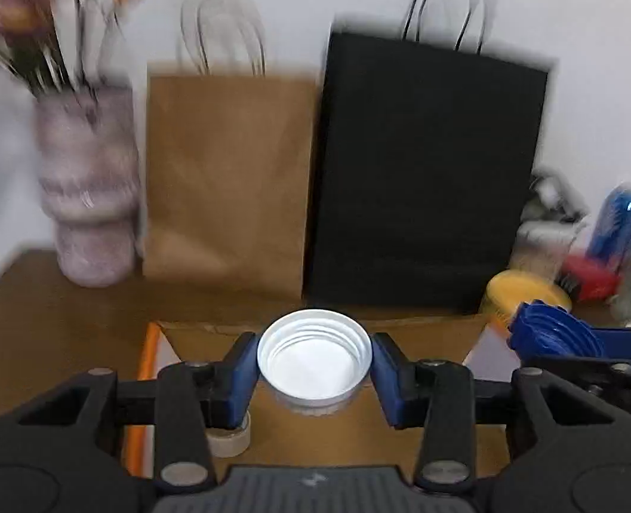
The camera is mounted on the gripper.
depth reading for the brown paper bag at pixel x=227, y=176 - 50.8 centimetres.
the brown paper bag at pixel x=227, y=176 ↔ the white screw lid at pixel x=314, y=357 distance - 39.2 centimetres.
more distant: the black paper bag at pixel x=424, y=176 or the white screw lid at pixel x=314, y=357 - The black paper bag.
